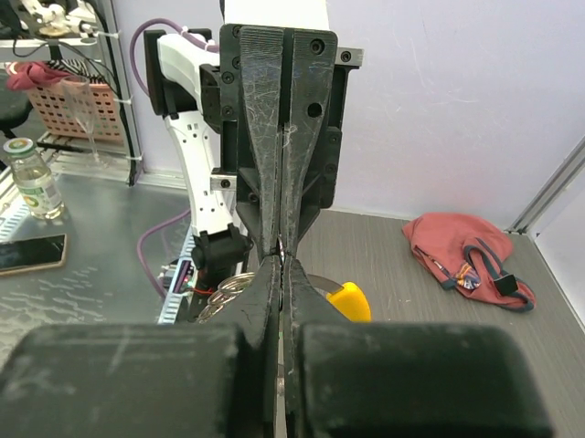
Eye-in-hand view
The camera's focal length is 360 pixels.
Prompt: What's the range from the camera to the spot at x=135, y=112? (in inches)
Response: 30.9

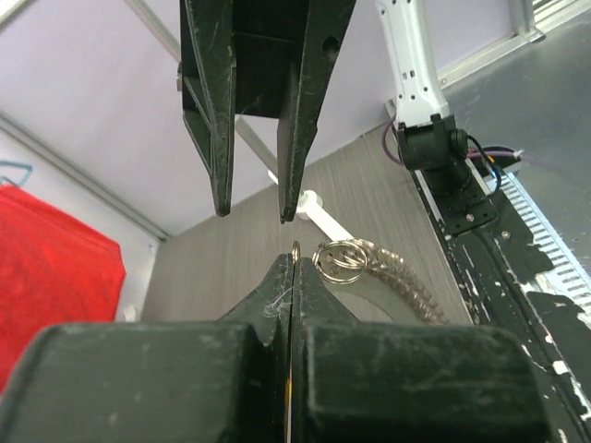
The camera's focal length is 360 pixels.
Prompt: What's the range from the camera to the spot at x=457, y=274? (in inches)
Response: 19.9

